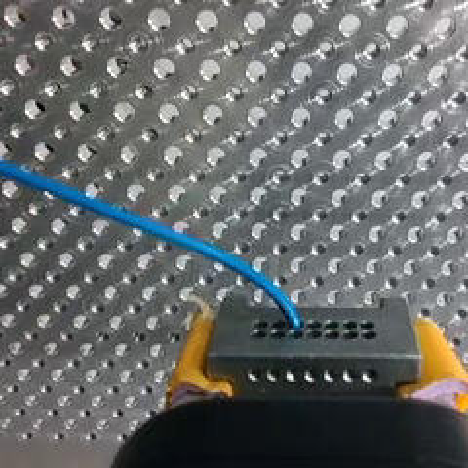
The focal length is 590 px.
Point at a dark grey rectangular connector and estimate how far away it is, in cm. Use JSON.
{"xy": [351, 355], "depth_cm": 10.2}
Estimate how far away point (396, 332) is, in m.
0.106
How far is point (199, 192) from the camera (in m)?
0.277
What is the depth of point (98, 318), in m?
0.312
